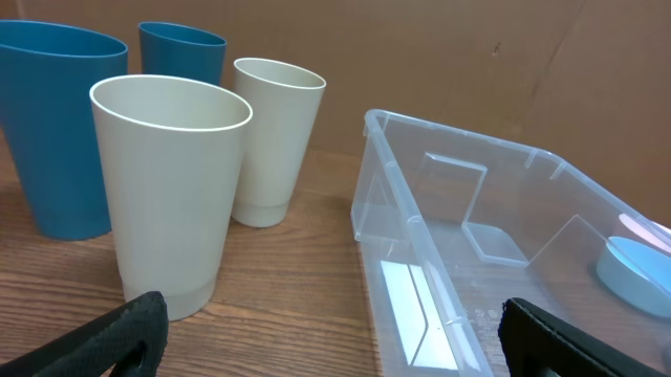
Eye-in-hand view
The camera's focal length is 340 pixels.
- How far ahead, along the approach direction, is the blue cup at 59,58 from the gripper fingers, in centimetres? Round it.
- 17 centimetres
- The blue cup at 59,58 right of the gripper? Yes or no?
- No
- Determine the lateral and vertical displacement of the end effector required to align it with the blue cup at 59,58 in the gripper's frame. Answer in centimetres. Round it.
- Left 18 centimetres; up 5 centimetres
